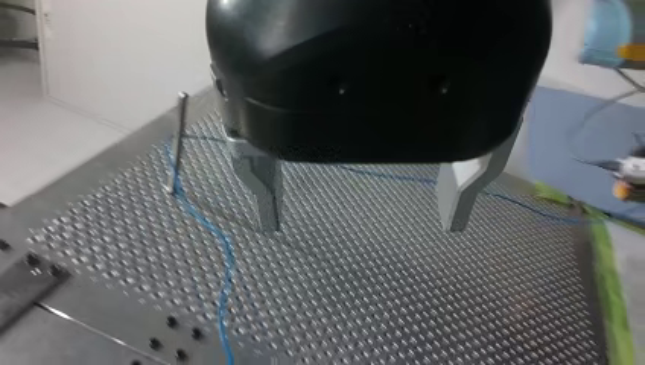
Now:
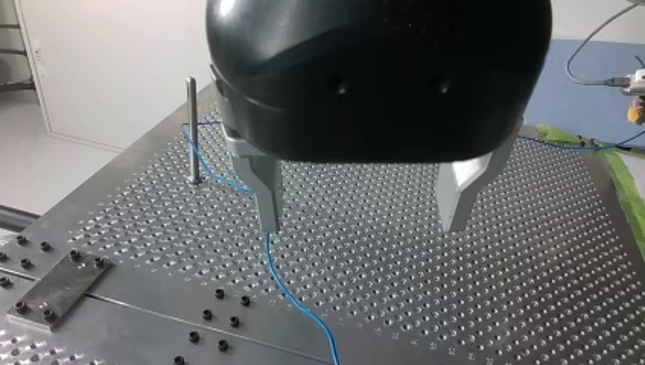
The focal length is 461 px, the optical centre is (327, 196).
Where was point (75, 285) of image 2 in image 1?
[23, 292]
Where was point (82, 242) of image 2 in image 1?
[42, 244]
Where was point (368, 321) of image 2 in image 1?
out of view
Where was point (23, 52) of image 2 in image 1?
[32, 11]
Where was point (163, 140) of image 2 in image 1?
[149, 141]
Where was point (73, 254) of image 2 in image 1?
[29, 257]
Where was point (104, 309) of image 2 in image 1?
[49, 323]
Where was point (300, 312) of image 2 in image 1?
[251, 353]
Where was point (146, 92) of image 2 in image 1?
[149, 72]
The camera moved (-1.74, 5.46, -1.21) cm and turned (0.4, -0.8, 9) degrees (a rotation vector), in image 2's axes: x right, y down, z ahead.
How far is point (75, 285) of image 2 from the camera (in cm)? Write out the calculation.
Same point in image 1: (23, 292)
Lens distortion: small
Corrected for the turn = (23, 292) rotated by (-0.4, 0.8, -9) degrees = (50, 340)
Disparity in y = 340 - 285 = 55 px
Pixels from centre = 340 - 196 = 144 px
Depth = (focal length × move down - pixels from centre × move ahead) / disparity = (461 × 5.46 - 144 × (-1.21)) / 55 = (2517.06 - (-174.24)) / 55 = 2691.3 / 55 = 48.9 cm
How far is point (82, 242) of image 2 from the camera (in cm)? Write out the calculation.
Same point in image 1: (42, 244)
Lens distortion: small
Corrected for the turn = (42, 244) rotated by (-0.4, 0.8, -9) degrees = (62, 290)
Disparity in y = 290 - 242 = 48 px
Pixels from centre = 290 - 196 = 94 px
Depth = (focal length × move down - pixels from centre × move ahead) / disparity = (461 × 5.46 - 94 × (-1.21)) / 48 = (2517.06 - (-113.74)) / 48 = 2630.8 / 48 = 54.8 cm
